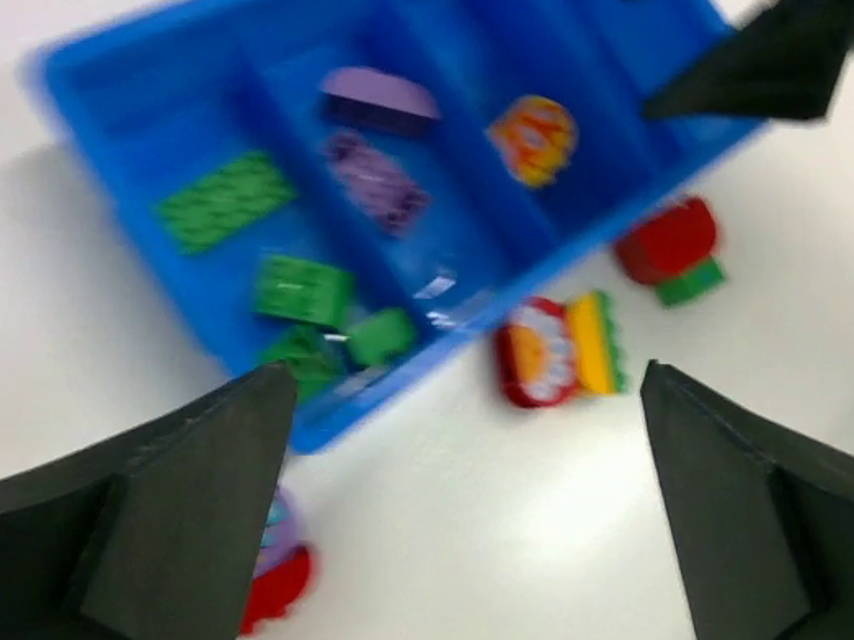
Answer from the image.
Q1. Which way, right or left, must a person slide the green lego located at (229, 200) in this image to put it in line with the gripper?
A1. Right

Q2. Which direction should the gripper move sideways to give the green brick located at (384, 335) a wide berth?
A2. Right

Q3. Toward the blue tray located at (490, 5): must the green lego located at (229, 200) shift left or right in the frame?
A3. Right

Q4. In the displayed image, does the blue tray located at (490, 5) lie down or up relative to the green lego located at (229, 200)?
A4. Up

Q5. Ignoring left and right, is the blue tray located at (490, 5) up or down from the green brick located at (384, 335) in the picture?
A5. Up

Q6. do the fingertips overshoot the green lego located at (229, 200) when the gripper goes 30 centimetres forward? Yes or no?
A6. Yes

